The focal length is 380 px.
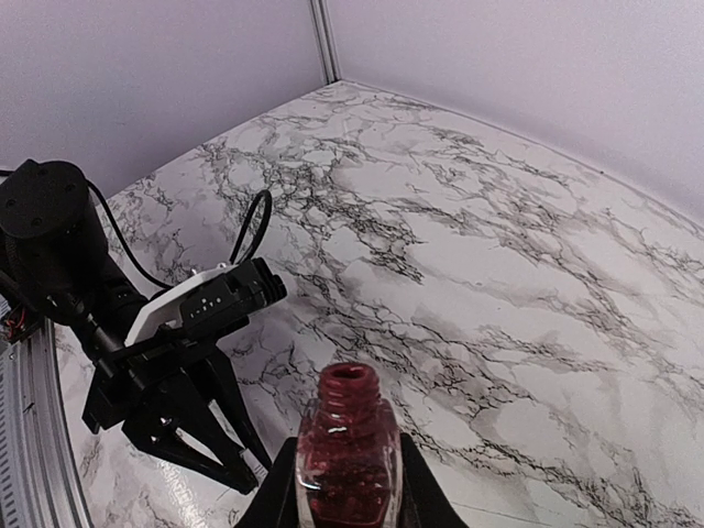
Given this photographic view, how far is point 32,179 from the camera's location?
16.4cm

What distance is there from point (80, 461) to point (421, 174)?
52.0 centimetres

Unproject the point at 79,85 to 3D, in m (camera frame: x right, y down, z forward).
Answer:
(-0.482, -0.321, 0.528)

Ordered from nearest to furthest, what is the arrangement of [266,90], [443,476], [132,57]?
[443,476]
[132,57]
[266,90]

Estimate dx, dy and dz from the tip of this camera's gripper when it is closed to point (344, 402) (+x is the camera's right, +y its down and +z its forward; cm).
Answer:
(-0.1, -2.5, -2.4)

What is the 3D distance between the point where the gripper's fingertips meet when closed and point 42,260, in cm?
18.1

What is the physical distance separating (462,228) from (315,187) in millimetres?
207

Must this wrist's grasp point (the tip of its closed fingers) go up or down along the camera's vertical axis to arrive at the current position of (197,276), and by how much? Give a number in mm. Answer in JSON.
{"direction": "up", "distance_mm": 44}

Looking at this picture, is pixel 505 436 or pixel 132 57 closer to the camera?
pixel 505 436

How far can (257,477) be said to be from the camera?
21.5 cm

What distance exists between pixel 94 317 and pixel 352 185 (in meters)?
0.365

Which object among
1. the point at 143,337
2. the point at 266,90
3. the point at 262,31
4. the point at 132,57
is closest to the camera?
the point at 143,337

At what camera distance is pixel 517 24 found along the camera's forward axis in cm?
44.5

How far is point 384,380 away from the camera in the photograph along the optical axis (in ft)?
0.969

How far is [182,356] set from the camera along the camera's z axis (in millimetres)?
201

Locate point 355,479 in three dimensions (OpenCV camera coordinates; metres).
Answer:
(0.003, 0.043, 0.067)

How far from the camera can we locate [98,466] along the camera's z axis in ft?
0.863

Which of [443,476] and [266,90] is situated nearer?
[443,476]

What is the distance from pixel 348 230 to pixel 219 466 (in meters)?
0.295

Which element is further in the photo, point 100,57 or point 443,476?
point 100,57

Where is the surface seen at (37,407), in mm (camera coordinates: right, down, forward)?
(-353, 170, 317)

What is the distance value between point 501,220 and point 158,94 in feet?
2.152

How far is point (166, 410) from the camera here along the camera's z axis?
0.615 feet

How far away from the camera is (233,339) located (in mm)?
349

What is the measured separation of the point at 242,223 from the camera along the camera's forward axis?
47.1 centimetres

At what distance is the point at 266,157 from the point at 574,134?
1.597ft

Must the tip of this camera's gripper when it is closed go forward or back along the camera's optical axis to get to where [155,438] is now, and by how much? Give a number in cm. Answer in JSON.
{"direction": "forward", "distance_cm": 10.1}
